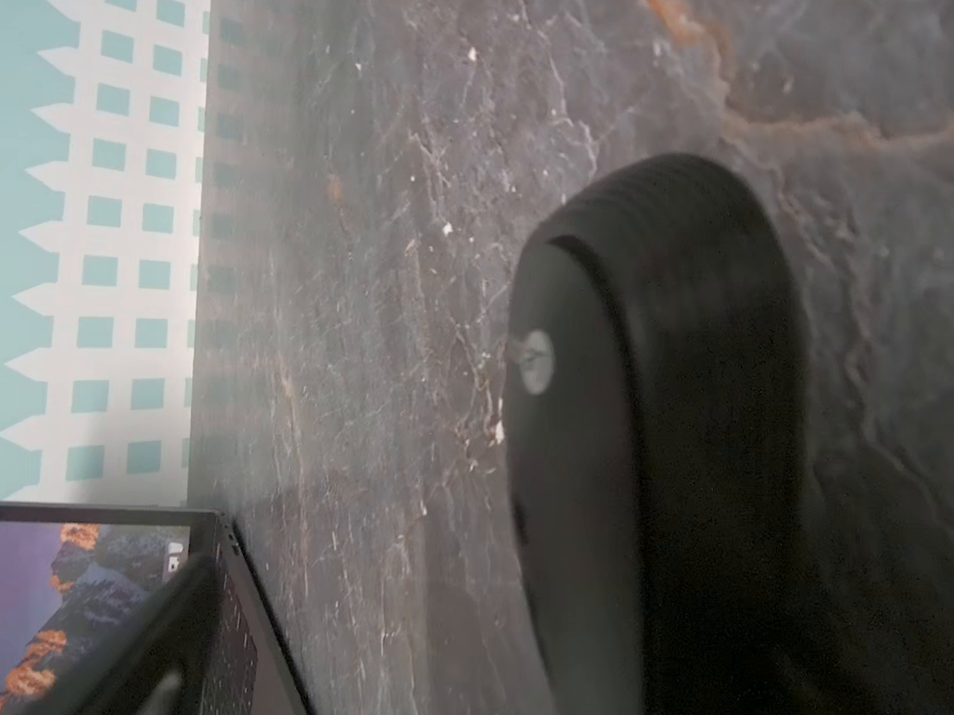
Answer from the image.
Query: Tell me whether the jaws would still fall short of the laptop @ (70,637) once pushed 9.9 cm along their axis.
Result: yes
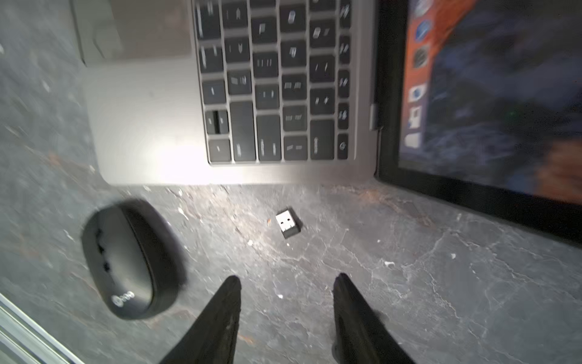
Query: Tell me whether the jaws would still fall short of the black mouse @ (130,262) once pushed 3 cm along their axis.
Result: yes
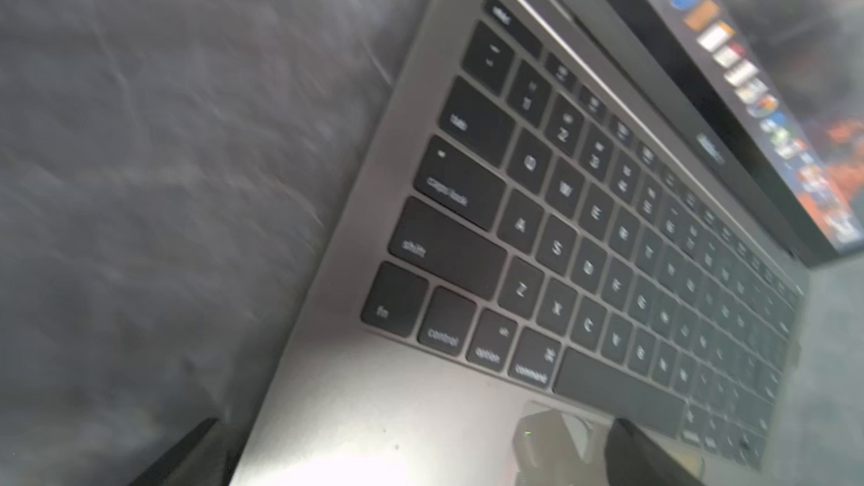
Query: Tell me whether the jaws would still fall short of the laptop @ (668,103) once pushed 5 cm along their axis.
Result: yes
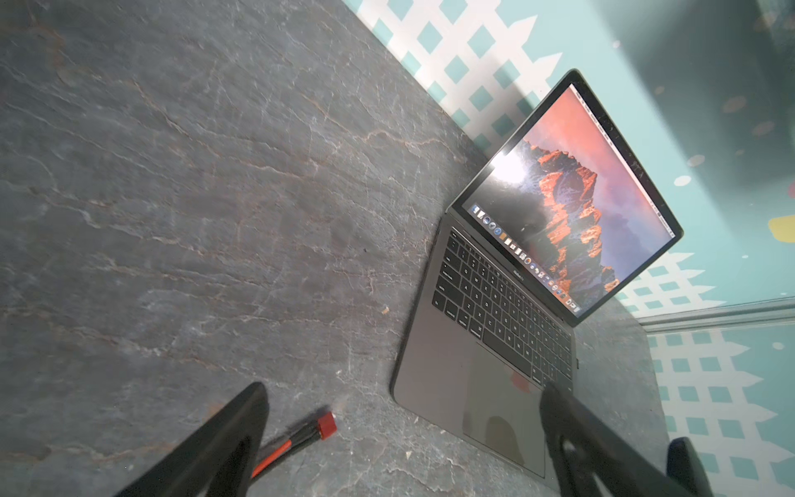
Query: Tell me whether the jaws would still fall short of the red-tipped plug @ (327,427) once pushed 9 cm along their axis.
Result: no
